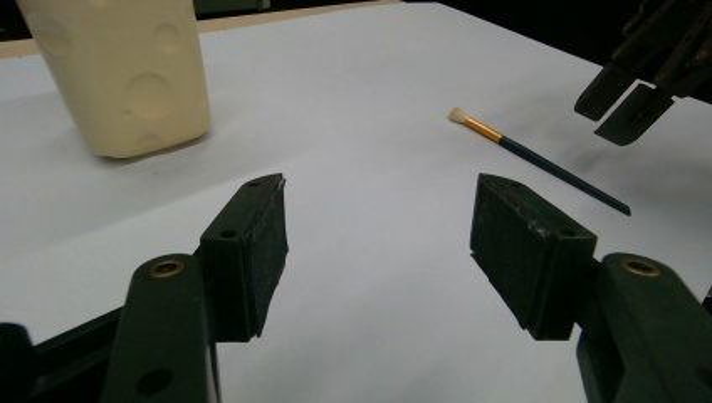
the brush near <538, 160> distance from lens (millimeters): 291
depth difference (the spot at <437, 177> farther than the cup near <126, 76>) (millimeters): 61
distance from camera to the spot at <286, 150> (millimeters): 272
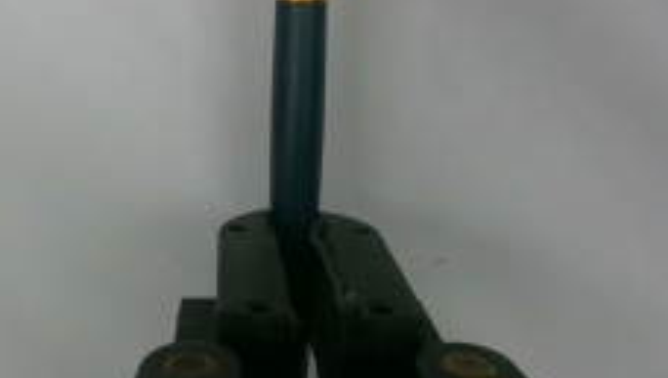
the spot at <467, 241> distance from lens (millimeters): 118
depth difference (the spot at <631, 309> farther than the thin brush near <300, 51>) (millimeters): 46
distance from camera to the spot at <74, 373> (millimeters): 118
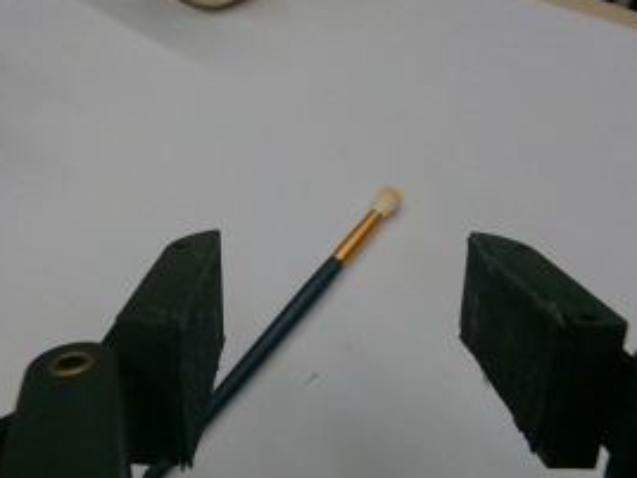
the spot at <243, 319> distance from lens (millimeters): 202
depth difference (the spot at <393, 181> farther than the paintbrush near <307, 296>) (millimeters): 59
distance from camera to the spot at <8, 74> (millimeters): 297
